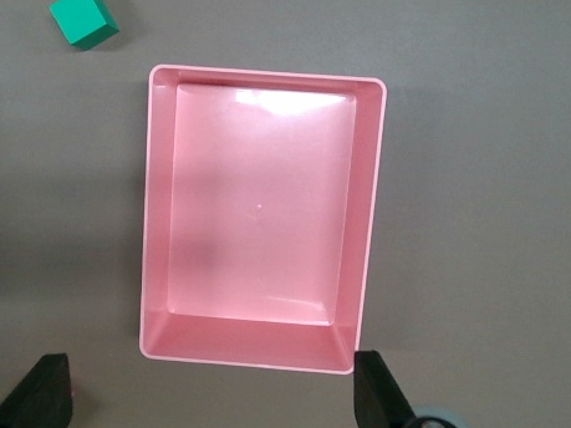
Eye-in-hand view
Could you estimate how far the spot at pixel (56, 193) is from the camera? 59.8 cm
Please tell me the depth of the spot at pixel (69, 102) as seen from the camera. 57.6 cm
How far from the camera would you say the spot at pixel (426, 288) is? 64.2 cm
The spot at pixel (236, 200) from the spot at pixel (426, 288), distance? 26.8 cm
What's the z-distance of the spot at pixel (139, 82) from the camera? 57.5 cm
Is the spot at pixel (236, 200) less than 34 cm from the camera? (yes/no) no
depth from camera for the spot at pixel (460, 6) 57.4 cm
